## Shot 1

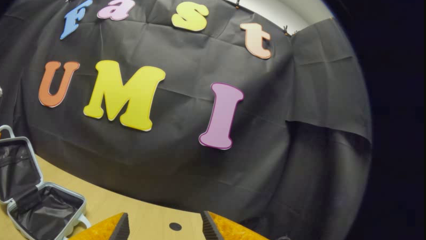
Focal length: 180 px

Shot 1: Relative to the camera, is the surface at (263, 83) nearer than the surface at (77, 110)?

No

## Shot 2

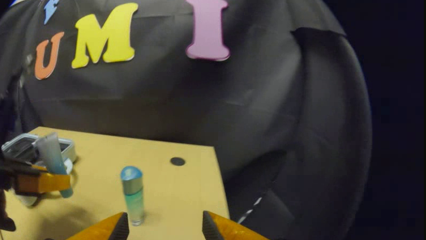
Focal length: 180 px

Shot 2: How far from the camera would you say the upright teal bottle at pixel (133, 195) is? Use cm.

Approximately 21.2 centimeters

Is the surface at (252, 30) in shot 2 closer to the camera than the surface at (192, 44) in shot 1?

Yes

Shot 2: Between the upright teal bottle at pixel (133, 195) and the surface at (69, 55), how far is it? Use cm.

Approximately 78.9 centimeters

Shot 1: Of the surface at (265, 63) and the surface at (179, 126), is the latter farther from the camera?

No

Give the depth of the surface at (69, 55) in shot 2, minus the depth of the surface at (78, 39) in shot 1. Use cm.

-11.1 centimeters

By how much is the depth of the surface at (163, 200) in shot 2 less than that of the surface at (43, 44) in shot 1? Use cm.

21.9 centimeters

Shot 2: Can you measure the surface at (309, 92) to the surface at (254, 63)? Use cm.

Approximately 28.3 centimeters

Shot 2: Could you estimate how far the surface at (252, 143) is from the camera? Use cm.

Approximately 69.4 centimeters

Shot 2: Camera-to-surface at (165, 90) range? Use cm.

Approximately 60.5 centimeters

